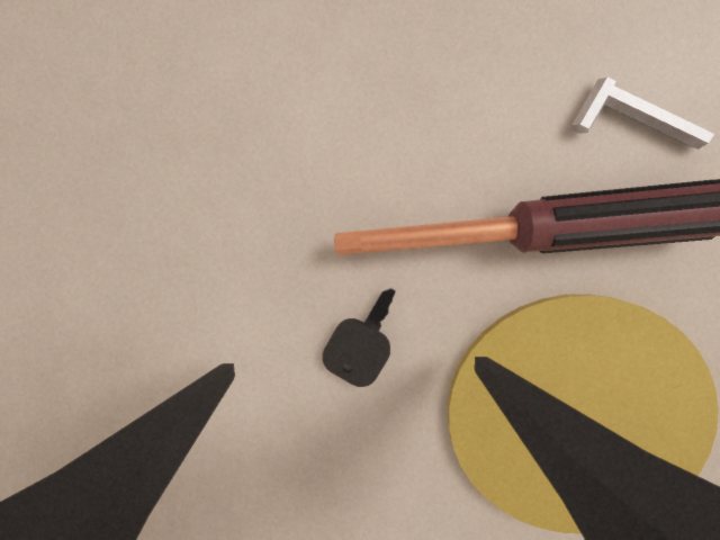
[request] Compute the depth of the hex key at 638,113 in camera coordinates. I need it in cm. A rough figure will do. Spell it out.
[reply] eleven centimetres
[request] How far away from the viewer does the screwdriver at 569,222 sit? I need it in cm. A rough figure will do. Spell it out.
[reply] ten centimetres
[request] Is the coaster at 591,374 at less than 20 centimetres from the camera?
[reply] yep
